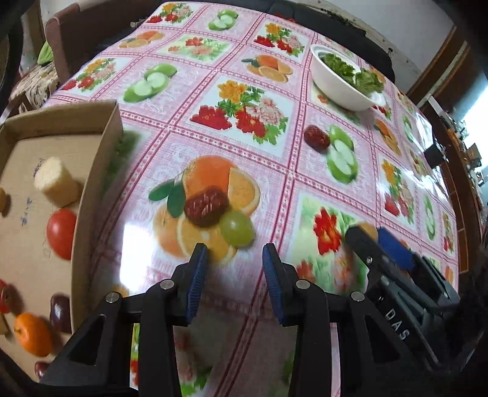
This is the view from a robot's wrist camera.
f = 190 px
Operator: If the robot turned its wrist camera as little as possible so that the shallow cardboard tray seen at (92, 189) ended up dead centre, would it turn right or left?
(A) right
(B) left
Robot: B
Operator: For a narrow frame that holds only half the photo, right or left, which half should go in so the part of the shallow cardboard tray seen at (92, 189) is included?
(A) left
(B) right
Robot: A
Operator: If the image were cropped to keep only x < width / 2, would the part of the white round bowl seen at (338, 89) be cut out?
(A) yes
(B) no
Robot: A
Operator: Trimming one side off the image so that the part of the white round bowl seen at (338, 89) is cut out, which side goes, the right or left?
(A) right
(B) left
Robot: A
